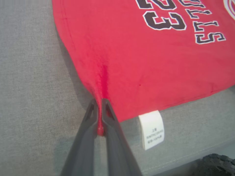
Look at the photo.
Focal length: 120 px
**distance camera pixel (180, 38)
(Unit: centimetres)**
20.5 centimetres

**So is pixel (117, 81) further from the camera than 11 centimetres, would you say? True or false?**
true

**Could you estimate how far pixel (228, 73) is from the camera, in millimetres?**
213 millimetres

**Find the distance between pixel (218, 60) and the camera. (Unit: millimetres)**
215 millimetres

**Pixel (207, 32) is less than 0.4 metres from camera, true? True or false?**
true

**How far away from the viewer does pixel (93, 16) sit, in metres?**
0.168 metres

